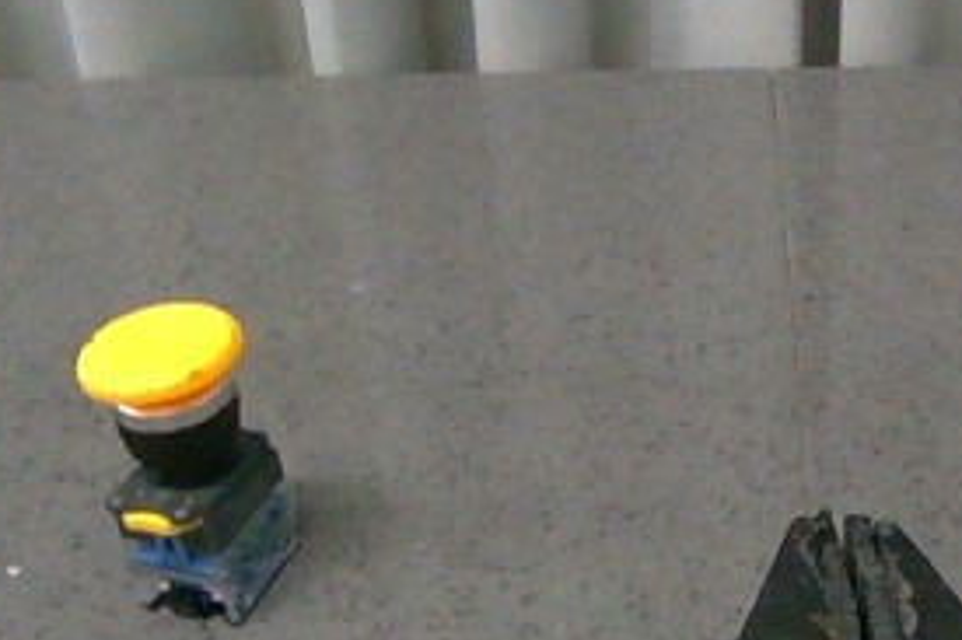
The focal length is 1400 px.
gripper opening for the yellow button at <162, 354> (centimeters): 4
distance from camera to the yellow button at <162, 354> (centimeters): 33
